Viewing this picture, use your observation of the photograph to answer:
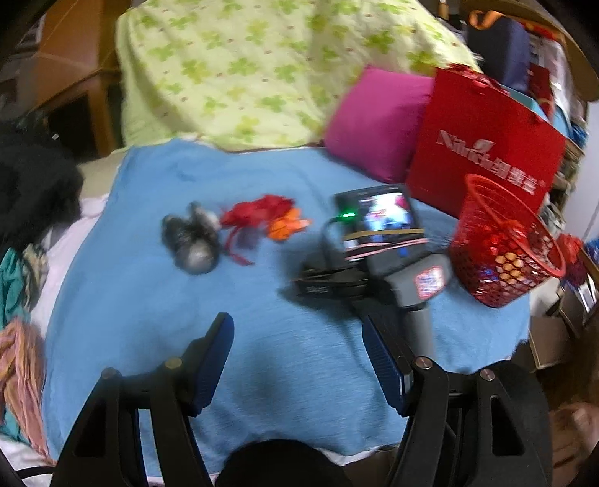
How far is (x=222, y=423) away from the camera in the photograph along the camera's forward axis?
16.6 cm

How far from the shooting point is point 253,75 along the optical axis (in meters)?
0.791

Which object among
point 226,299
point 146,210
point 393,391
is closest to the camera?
point 393,391

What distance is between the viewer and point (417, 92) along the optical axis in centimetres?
45.5

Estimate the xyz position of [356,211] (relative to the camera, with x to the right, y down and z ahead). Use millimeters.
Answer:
(51, -29, 206)

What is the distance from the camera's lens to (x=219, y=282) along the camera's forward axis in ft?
0.975

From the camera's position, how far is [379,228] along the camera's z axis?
0.209 meters

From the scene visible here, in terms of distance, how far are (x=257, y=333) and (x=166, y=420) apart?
200 millimetres

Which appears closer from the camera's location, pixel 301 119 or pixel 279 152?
pixel 279 152

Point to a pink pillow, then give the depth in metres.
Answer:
(377, 123), 0.523 metres

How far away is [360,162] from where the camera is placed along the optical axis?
0.604 meters

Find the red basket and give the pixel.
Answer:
(508,254)

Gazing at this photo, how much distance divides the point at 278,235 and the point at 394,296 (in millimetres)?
215

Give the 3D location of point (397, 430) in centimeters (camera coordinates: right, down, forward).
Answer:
(10.0, 18.6, 16.5)

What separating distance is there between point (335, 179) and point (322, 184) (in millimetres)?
51

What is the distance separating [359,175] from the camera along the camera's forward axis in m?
0.594

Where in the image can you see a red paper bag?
(485, 143)

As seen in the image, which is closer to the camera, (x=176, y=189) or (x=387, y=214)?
(x=387, y=214)

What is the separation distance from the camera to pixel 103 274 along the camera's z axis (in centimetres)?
28.4

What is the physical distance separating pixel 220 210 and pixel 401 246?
1.114 ft
